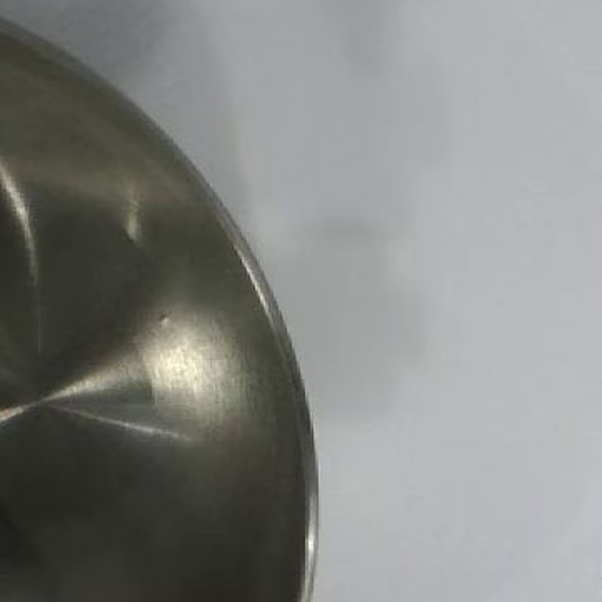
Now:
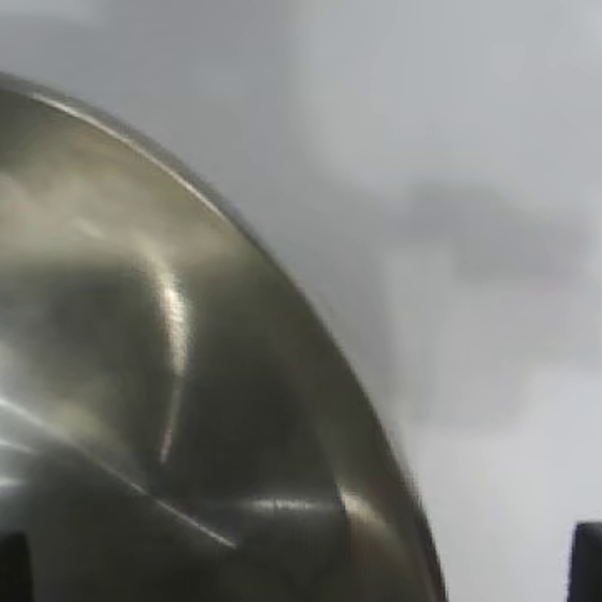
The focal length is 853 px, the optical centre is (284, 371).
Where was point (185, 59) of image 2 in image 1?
out of view
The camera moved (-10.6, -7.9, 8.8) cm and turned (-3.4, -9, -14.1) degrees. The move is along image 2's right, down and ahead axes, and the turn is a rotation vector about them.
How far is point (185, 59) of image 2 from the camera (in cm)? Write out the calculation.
Same point in image 1: out of view, so can't triangulate
Estimated depth ≈ 23.5 cm
